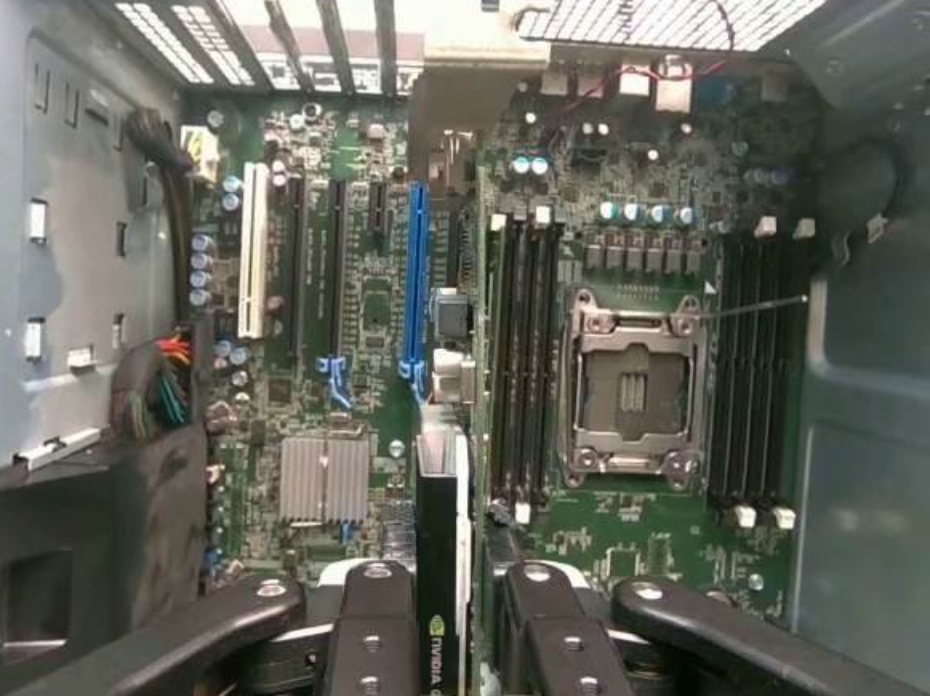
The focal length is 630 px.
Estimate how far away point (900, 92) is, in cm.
25.0
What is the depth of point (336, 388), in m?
0.315
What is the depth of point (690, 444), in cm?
32.8
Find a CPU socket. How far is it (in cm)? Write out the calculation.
Pixel: (633, 367)
Opposite edges: (627, 472), (636, 311)
Span in pixels = √((636 − 627)² + (472 − 311)²) = 161 px
Physical span ≈ 8.4 cm
Depth = focal length × physical span / span in pixels = 630 × 8.4 / 161 = 32.9 cm
